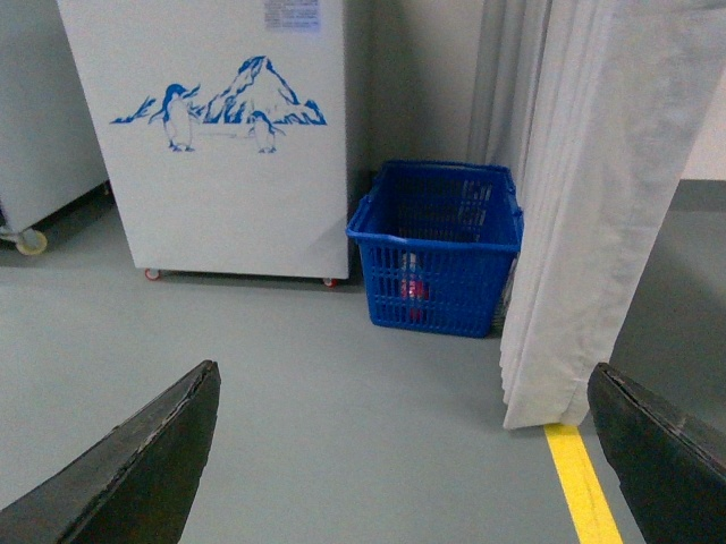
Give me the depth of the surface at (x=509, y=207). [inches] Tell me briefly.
Approximately 34.1 inches.
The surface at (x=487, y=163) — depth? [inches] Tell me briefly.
About 48.3 inches from the camera.
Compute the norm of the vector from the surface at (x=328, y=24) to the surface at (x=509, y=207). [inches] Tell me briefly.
Approximately 18.2 inches.
